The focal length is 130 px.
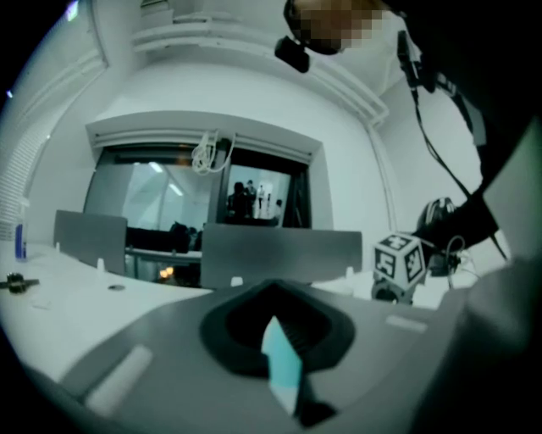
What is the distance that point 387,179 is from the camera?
126.1 cm

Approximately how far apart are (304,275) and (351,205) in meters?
0.746

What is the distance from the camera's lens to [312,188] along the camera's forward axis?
1.072 m

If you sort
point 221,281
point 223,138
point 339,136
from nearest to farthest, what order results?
point 221,281 < point 223,138 < point 339,136

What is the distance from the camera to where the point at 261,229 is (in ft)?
1.595

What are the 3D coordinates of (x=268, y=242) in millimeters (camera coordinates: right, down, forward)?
(-17, 91, 486)

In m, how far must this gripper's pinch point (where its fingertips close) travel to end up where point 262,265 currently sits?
0.382

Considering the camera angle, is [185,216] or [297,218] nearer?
[185,216]

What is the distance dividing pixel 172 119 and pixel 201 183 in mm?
547

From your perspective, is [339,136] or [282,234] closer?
[282,234]

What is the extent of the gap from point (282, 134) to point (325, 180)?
489mm

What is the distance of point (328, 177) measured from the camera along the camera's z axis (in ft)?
2.953

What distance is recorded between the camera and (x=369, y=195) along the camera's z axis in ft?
3.593

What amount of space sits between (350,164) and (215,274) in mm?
1352

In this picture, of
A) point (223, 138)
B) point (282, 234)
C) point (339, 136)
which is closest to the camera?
point (282, 234)

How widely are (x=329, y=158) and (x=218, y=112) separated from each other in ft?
2.973

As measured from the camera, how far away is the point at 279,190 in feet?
4.341

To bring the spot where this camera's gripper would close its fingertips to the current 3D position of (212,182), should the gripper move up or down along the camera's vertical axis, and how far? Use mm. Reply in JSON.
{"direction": "up", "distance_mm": 303}

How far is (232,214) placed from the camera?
1.115 m

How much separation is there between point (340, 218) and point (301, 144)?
680mm

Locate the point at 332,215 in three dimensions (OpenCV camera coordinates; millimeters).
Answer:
(419, -19, 844)

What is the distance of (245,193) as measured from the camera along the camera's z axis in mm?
1180

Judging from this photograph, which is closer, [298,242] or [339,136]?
[298,242]

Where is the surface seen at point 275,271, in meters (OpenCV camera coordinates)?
(0.012, 0.209, 0.478)

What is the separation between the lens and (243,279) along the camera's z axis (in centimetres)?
44.1

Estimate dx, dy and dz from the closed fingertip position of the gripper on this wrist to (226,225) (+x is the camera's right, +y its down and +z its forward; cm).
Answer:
(-17.6, -2.6, 34.1)

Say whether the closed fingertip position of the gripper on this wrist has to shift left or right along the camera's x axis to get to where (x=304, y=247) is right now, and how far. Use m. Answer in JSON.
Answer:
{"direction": "right", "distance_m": 0.128}
